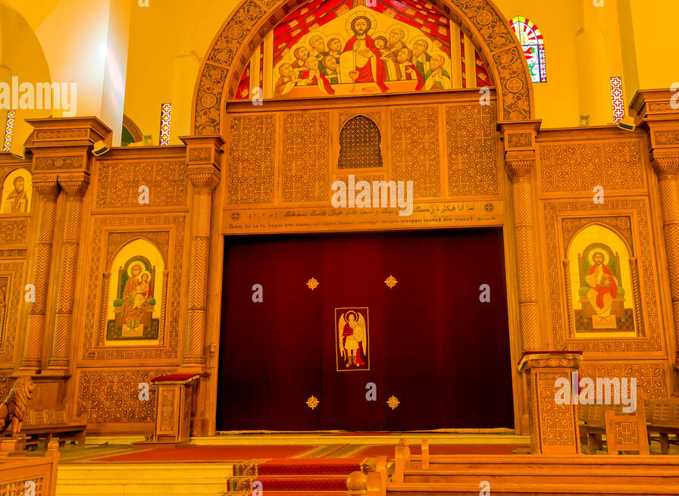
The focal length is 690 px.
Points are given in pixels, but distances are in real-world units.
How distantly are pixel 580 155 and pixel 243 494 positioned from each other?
6.91 metres

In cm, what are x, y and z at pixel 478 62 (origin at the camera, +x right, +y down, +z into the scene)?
(221, -295, 1089)

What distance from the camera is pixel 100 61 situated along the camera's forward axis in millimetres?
11084

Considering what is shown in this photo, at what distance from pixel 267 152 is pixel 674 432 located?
6859 millimetres

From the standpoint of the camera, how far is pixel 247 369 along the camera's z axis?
415 inches

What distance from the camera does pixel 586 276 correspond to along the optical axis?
9717 mm

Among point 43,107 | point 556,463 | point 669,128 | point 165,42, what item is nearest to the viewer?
point 556,463

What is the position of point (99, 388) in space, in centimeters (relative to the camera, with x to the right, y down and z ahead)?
(-342, 200, 1015)

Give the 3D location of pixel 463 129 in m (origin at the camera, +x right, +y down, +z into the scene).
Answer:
(1.91, -1.82, 10.57)

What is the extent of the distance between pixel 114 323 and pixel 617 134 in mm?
7945

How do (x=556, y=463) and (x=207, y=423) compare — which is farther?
(x=207, y=423)

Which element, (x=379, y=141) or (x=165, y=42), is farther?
(x=165, y=42)

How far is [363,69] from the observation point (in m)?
11.2

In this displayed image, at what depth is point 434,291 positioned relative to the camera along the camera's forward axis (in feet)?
34.4

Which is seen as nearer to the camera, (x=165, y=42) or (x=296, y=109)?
(x=296, y=109)

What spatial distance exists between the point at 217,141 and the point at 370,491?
855 centimetres

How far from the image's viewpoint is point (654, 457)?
13.5 ft

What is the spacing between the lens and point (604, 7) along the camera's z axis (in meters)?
14.4

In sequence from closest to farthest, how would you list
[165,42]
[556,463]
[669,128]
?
[556,463]
[669,128]
[165,42]

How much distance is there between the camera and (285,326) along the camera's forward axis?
10.6 meters

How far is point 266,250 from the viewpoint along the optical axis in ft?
35.7

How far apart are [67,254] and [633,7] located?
928cm

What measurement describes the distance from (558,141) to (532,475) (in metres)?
7.69
